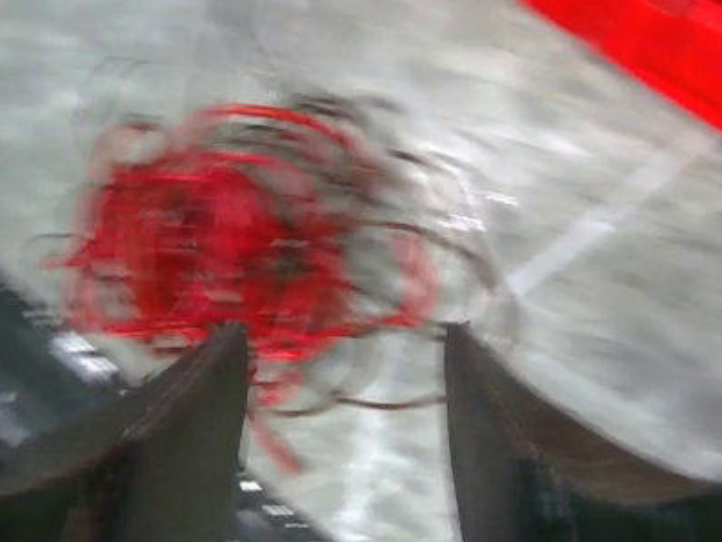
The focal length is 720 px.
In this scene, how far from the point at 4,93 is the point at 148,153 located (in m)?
0.084

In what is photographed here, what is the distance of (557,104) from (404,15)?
0.179 feet

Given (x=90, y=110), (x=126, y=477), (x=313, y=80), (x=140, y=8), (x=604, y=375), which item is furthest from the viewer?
(x=90, y=110)

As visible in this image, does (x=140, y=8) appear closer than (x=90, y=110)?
Yes

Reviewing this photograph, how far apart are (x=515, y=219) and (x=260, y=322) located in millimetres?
84

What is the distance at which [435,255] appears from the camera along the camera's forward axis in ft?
0.745

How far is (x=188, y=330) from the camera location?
225 mm

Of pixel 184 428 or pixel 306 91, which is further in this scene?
pixel 306 91

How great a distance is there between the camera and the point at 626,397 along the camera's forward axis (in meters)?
0.209

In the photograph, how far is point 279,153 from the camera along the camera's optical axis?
244mm

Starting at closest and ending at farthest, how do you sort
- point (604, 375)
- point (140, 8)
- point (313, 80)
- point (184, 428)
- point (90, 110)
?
point (184, 428) < point (604, 375) < point (313, 80) < point (140, 8) < point (90, 110)

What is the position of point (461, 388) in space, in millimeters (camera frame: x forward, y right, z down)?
(113, 16, 18)

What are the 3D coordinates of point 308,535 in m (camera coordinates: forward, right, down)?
(0.277, -0.020, 0.101)

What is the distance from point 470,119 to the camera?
0.212 meters

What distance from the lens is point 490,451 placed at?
3.37 inches

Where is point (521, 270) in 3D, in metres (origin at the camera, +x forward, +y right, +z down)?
(0.215, 0.048, 0.000)

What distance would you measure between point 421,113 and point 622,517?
188 mm

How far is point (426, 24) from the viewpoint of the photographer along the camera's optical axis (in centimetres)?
21.2

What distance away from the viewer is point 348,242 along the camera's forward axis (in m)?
0.241

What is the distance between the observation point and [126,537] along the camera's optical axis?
0.075m

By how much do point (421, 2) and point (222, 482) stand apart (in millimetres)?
153

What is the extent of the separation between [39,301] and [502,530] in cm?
29.2

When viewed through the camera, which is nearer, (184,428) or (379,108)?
(184,428)
